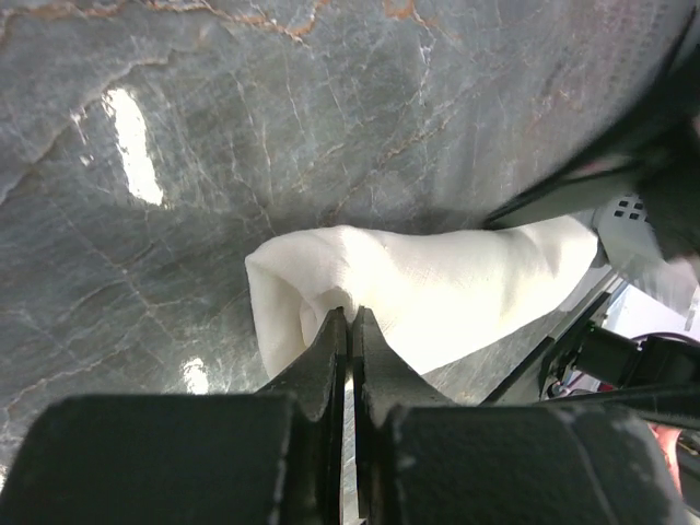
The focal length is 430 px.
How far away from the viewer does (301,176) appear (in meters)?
0.148

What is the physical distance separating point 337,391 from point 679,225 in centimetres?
19.5

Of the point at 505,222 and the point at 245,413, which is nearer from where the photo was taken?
the point at 245,413

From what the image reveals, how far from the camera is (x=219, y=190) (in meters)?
0.128

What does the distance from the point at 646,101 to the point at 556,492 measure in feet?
0.621

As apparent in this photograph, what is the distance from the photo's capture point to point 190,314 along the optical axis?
13.6 centimetres

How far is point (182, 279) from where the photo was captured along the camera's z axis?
0.130 metres

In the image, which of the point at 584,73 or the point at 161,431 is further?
the point at 584,73

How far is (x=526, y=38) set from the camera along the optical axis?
221mm

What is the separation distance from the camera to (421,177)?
0.650ft

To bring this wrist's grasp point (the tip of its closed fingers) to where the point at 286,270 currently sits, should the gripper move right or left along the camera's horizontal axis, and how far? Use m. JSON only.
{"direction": "left", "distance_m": 0.022}

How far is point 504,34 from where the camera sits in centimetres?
20.6

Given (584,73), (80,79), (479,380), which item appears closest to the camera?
(80,79)

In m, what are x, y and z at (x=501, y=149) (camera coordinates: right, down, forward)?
(0.083, -0.065, 0.243)

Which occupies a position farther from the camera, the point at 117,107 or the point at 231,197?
the point at 231,197

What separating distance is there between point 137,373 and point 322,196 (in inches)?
3.33

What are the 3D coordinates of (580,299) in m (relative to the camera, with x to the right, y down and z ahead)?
(0.269, 0.042, 0.512)

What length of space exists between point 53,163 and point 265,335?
0.084 meters

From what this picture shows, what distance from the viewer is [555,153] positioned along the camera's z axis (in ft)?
0.988

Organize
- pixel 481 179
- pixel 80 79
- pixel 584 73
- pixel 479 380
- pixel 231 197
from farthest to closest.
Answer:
pixel 479 380 > pixel 584 73 > pixel 481 179 > pixel 231 197 > pixel 80 79

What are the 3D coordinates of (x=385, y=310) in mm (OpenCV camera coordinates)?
(11, 18, 166)

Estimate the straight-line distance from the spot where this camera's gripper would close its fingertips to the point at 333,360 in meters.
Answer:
0.053

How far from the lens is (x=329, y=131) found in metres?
0.150

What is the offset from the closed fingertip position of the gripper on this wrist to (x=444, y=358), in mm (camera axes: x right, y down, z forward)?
(44, 26, 54)

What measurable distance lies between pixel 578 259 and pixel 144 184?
254 mm

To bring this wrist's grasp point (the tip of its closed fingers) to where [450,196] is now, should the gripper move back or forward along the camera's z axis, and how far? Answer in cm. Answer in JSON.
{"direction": "forward", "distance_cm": 7.2}

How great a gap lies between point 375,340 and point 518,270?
14.4 cm
